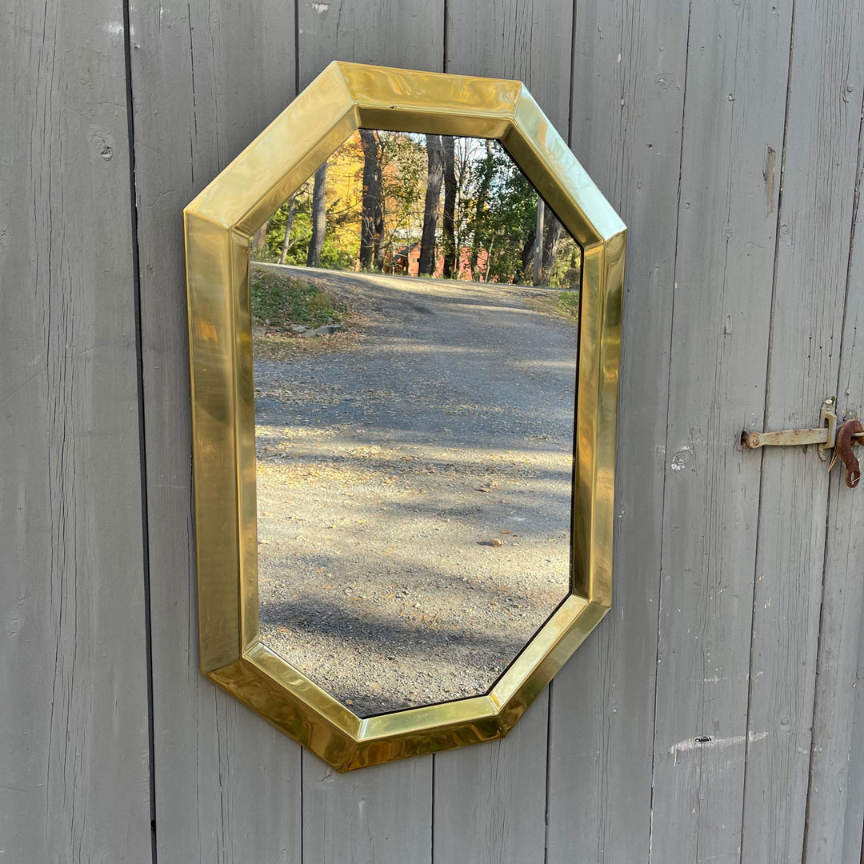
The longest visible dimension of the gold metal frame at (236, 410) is 0.88 metres.
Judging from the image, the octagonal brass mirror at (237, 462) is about 0.88 metres long.
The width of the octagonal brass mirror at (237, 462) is 0.53 metres.
